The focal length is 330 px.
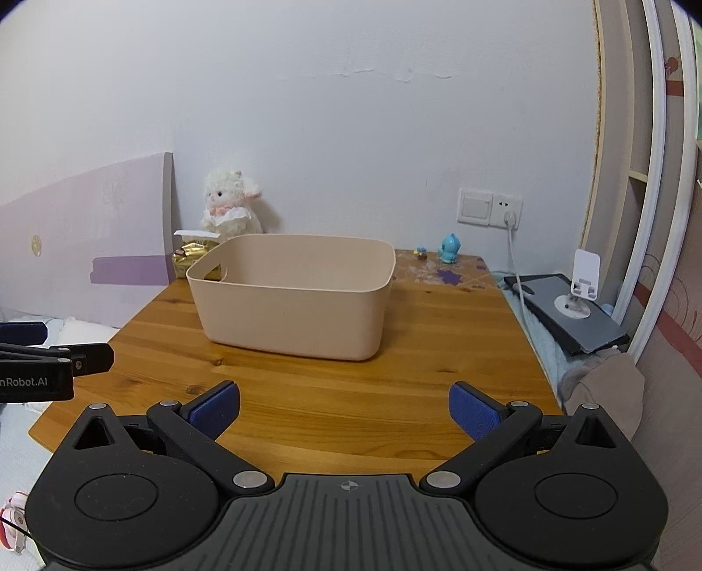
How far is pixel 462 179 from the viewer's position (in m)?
0.738

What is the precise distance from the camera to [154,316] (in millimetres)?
552

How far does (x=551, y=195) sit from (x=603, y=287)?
338 mm

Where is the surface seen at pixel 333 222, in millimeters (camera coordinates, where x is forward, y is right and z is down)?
(831, -44, -220)

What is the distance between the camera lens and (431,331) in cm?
52.2

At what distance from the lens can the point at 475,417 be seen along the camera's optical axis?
10.8 cm

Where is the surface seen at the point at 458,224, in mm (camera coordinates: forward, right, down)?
(796, 278, -214)

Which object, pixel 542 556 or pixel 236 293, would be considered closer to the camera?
pixel 542 556

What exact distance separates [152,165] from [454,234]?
852 mm

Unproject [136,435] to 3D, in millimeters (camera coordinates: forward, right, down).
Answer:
(75, -62, 37)

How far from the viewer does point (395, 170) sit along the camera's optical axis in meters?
0.747

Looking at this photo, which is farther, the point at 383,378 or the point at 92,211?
the point at 92,211

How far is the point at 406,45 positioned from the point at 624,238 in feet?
2.596

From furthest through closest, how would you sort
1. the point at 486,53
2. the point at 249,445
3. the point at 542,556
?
the point at 486,53 → the point at 249,445 → the point at 542,556

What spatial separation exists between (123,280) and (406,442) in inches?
37.55

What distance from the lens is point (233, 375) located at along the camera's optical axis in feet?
1.391

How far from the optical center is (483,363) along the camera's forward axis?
451mm

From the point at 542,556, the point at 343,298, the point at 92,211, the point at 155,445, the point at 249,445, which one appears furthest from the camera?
the point at 92,211

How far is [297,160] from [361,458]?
700 mm

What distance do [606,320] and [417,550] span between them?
32.79 inches

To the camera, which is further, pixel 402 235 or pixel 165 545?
pixel 402 235

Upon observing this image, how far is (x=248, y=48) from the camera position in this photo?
606mm

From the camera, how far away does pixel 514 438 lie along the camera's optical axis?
0.231 ft
